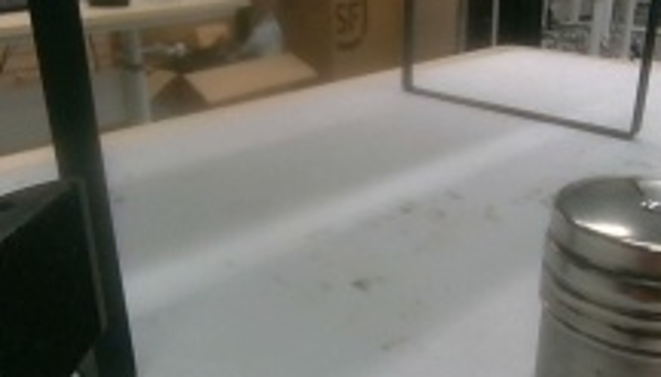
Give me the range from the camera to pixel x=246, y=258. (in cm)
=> 29.0
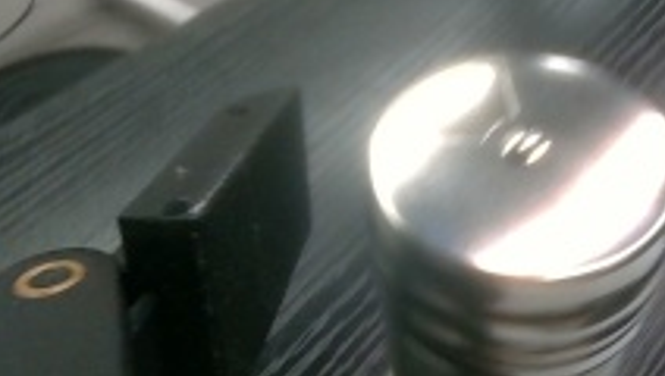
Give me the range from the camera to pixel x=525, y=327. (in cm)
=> 7.8
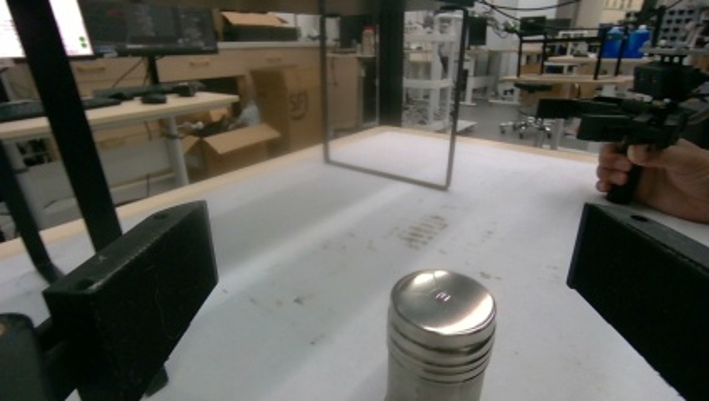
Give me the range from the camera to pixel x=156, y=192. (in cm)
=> 223.3
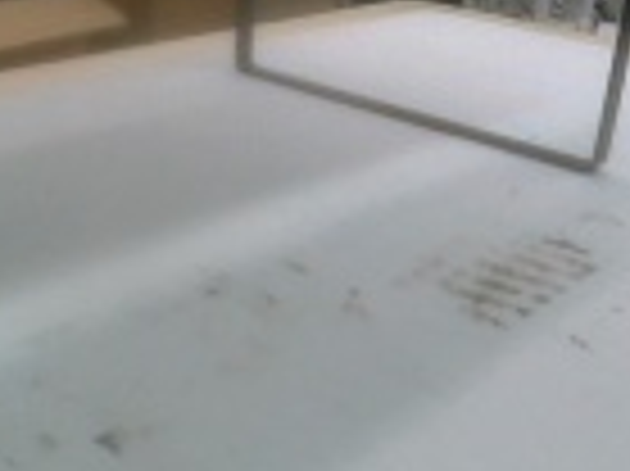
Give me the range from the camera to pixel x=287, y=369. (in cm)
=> 25.4
